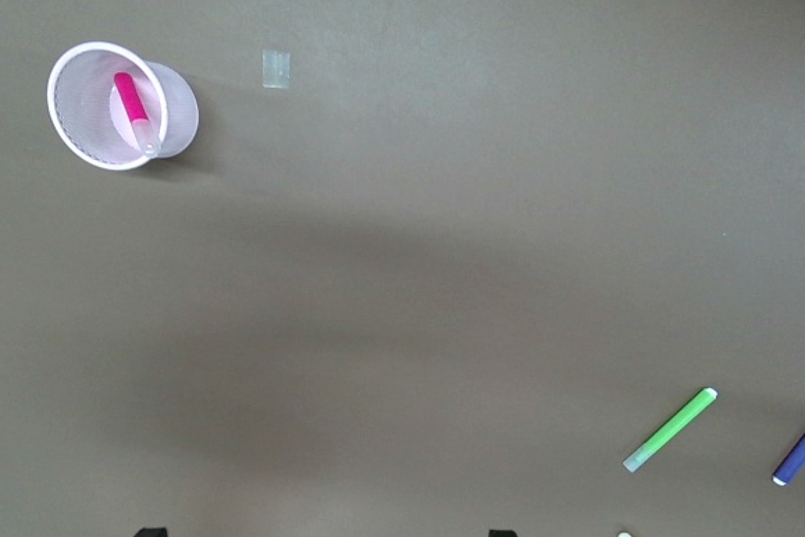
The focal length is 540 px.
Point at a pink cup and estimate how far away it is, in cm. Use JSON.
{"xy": [181, 116], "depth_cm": 46.0}
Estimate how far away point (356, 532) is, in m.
0.689
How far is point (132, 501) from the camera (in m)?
0.672
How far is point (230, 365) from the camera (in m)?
0.601
